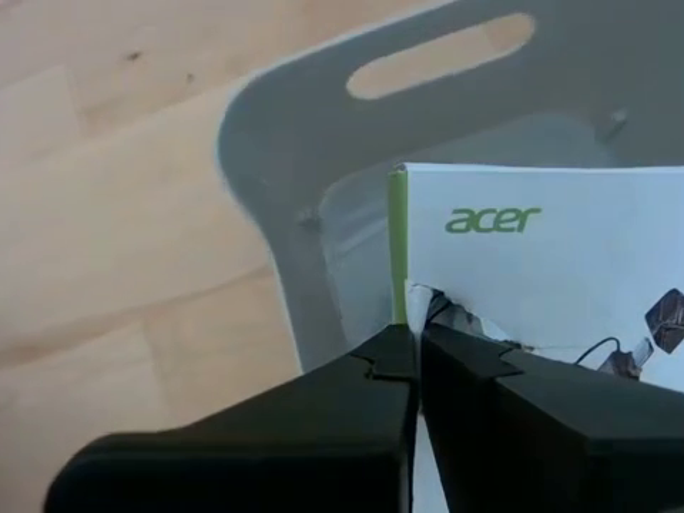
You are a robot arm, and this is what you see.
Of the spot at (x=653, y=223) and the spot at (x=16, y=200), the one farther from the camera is the spot at (x=16, y=200).
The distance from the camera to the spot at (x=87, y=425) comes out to 21.6 centimeters.
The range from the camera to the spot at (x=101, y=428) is 21.5 centimeters.
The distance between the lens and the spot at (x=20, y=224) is 23.6 centimeters.
